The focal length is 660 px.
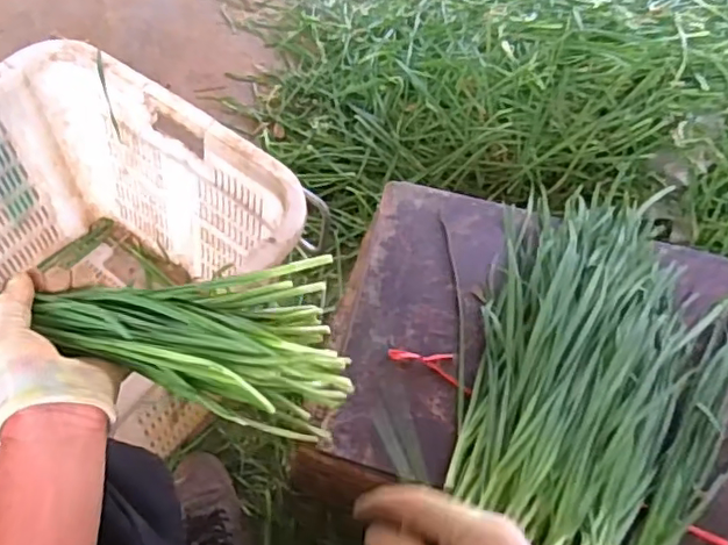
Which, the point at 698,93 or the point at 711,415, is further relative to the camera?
the point at 698,93

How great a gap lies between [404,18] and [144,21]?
54.5 cm

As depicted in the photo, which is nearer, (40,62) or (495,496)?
(495,496)

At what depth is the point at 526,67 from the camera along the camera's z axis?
1.137 m

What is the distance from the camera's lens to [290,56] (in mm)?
1317

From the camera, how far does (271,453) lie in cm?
90.9

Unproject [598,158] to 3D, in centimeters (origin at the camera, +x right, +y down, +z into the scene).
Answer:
(36.1, -18.3, 112.6)

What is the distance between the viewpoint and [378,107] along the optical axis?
118.3 centimetres

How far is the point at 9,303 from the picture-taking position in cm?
41.5

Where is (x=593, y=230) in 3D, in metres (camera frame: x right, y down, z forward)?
(0.251, -0.048, 0.799)

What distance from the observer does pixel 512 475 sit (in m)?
0.613

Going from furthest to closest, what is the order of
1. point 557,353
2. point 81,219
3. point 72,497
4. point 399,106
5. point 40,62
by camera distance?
1. point 399,106
2. point 81,219
3. point 40,62
4. point 557,353
5. point 72,497

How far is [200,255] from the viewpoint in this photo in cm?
97.7

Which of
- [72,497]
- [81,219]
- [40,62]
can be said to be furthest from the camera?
[81,219]

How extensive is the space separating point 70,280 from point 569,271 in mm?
519

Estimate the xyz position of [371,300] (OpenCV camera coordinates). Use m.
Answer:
(0.004, 0.031, 0.756)

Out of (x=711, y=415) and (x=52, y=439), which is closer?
(x=52, y=439)

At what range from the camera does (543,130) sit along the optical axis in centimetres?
113.2

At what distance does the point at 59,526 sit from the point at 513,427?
0.414 meters

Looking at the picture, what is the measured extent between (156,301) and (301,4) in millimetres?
1117

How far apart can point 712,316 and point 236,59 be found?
94.9 cm

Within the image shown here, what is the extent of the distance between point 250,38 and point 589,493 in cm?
107.9

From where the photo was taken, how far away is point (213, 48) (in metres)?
1.324
